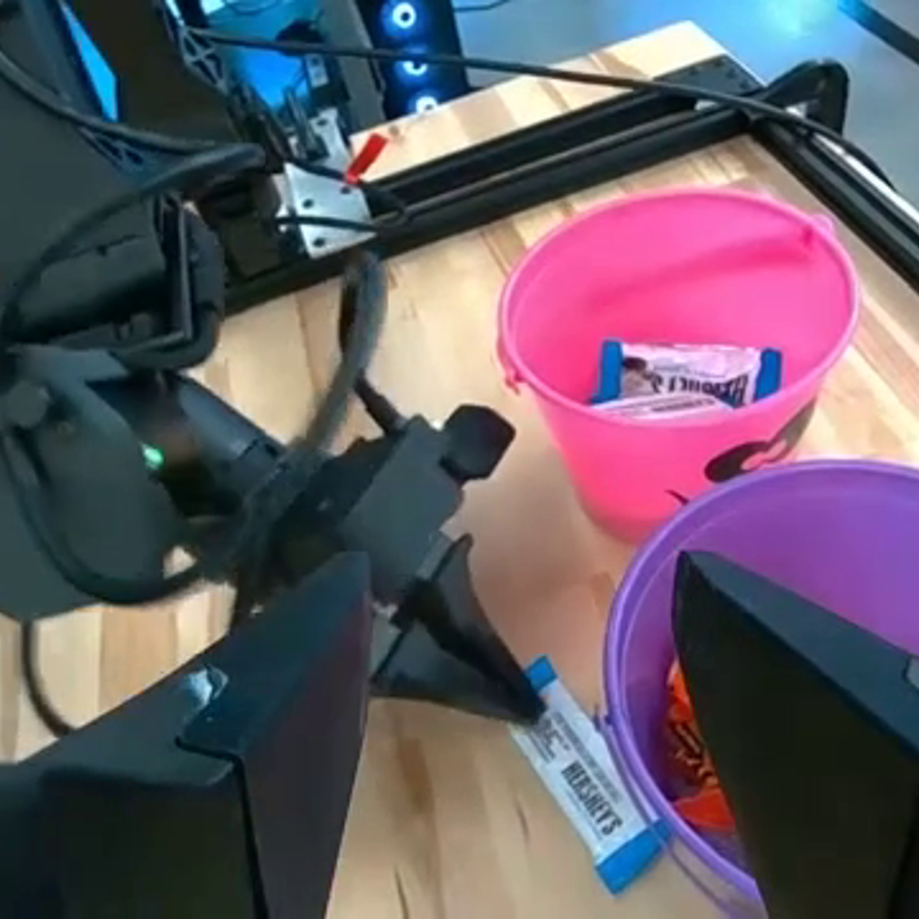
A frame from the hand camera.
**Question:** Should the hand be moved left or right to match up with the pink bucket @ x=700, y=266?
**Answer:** Right.

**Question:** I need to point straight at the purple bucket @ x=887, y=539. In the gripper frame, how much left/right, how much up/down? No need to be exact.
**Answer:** Right: 14 centimetres, down: 7 centimetres.

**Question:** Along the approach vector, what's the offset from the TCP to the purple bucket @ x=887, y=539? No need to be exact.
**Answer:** 16 centimetres.

